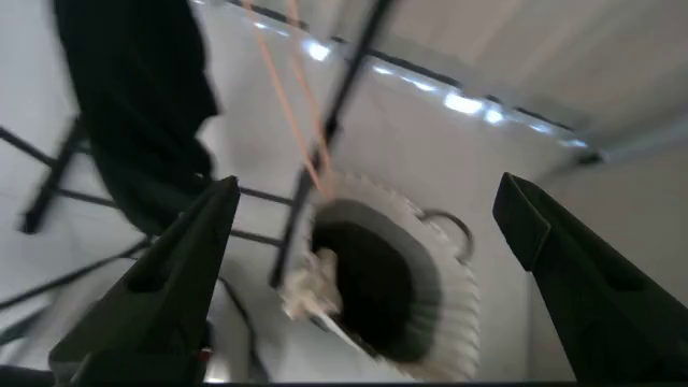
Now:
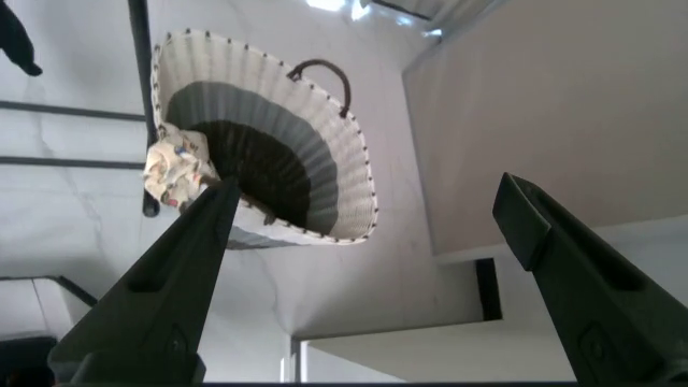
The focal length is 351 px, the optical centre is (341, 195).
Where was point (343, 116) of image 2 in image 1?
[459, 261]
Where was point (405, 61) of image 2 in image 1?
[537, 169]
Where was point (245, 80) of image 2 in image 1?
[378, 206]
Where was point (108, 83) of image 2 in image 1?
[267, 166]
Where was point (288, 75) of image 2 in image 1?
[418, 217]
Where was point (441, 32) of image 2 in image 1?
[585, 145]
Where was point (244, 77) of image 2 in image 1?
[378, 205]
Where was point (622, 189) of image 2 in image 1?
out of view
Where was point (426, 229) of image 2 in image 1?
[524, 355]
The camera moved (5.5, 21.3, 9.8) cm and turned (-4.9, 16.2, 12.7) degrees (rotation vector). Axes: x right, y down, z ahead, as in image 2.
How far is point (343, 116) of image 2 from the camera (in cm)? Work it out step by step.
In image 1: (459, 261)
Lens distortion: small
Without the rotation = (459, 261) rotated by (4.9, -16.2, -12.7) degrees = (363, 213)
Shift in y = 213 − 116 = 97 px
Pixels from centre = 213 − 195 = 18 px
Depth = (focal length × move down − pixels from centre × move ahead) / shift = (351 × 21.3 − 18 × 9.8) / 97 = (7476.3 − 176.4) / 97 = 7299.9 / 97 = 75.3 cm
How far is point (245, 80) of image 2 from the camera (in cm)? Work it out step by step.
In image 1: (378, 206)
Lens distortion: small
Without the rotation = (378, 206) rotated by (4.9, -16.2, -12.7) degrees = (277, 179)
Shift in y = 179 − 80 = 99 px
Pixels from centre = 179 − 195 = -16 px
Depth = (focal length × move down − pixels from centre × move ahead) / shift = (351 × 21.3 − (-16) × 9.8) / 99 = (7476.3 − (-156.8)) / 99 = 7633.1 / 99 = 77.1 cm
